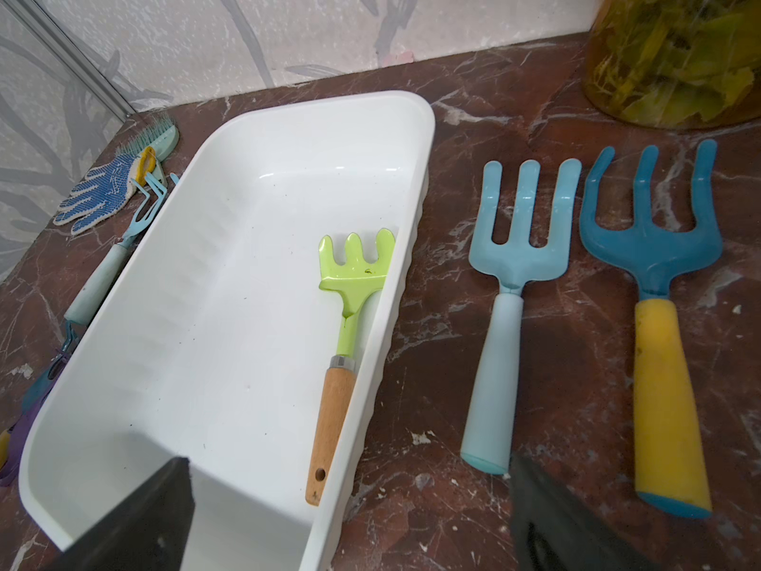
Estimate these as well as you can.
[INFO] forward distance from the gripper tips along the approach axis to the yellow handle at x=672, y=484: 0.033 m
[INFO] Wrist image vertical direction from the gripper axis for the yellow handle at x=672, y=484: down
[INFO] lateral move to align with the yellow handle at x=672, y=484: right: 0.150 m
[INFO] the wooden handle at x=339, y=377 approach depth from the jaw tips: 0.113 m
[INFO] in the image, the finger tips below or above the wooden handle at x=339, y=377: below
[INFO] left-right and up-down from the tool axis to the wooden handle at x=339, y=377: left: 0.007 m, down: 0.065 m
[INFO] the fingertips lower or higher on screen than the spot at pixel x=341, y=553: higher
